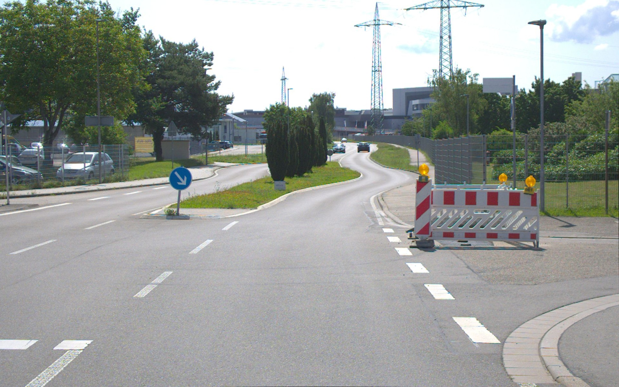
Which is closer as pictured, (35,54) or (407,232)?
(407,232)

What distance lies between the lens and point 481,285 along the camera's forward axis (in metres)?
14.0

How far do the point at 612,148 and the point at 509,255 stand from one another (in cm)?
2317

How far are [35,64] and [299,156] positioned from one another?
798 inches

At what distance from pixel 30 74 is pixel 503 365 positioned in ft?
202

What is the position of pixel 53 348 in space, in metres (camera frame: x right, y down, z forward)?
(-2.09, 1.29, 9.08)

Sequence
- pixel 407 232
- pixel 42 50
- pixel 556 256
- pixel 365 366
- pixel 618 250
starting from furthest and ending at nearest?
pixel 42 50, pixel 407 232, pixel 618 250, pixel 556 256, pixel 365 366

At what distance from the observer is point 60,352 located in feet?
29.3

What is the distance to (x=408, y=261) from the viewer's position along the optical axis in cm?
1717

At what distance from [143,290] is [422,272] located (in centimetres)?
429

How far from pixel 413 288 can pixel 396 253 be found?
4.82 metres

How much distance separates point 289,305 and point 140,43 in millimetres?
58590

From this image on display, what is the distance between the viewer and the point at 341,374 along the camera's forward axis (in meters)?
8.15

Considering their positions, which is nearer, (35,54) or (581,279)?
(581,279)

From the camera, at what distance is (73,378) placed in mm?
8022

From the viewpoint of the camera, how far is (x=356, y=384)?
774 centimetres

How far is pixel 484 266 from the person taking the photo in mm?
16371

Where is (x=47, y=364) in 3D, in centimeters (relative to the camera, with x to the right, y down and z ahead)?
(-198, 133, 844)

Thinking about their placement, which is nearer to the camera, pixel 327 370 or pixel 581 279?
pixel 327 370

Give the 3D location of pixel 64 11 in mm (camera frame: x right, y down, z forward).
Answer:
(-14721, -10707, 67007)

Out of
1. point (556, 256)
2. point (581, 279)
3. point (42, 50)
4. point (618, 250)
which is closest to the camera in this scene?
point (581, 279)

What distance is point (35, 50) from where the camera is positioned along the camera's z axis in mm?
69674

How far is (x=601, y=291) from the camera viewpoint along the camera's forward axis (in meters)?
13.6
